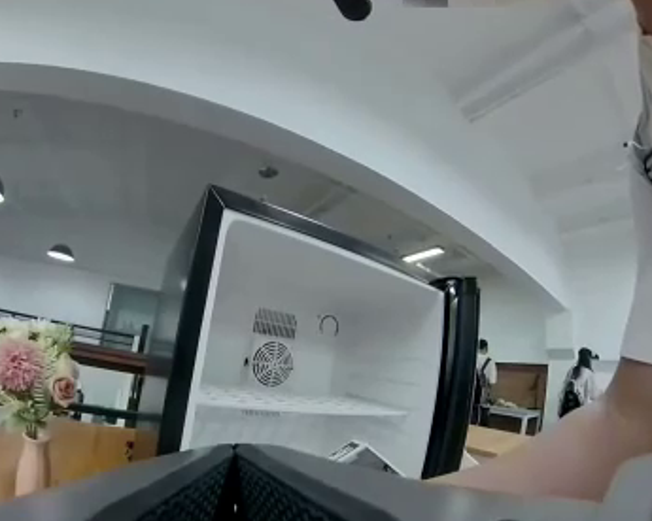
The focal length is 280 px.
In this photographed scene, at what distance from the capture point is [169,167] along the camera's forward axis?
109.20 inches

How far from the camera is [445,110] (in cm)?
252.8

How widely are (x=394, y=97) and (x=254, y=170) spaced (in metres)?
1.56

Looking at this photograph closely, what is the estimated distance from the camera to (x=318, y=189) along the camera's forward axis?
3.37 metres

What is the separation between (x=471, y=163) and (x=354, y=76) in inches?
51.23

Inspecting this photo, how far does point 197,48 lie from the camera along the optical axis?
125.5 centimetres

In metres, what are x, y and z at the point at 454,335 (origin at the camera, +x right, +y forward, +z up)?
(0.206, 0.448, -0.110)

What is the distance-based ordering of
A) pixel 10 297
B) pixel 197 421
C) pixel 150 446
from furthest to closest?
pixel 10 297 → pixel 197 421 → pixel 150 446

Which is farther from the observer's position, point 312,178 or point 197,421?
point 312,178

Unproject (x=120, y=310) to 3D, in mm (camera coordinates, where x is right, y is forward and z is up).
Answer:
(-3698, 4228, -836)

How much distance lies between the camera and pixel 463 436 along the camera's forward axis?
39.4 cm

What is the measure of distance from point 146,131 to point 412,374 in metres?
2.96

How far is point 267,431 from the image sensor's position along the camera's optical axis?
0.45 metres

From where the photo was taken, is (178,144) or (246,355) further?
(178,144)

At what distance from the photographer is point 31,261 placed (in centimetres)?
352.6

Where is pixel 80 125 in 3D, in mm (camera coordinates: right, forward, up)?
(-2250, 2047, 1467)

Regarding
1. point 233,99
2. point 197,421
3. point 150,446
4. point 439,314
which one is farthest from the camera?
point 233,99

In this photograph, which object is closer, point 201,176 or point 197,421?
point 197,421

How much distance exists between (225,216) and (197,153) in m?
2.88

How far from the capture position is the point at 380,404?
46.8cm

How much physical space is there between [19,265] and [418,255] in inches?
282.16

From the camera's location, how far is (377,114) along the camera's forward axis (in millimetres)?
1907

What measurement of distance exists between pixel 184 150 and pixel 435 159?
225.3 centimetres
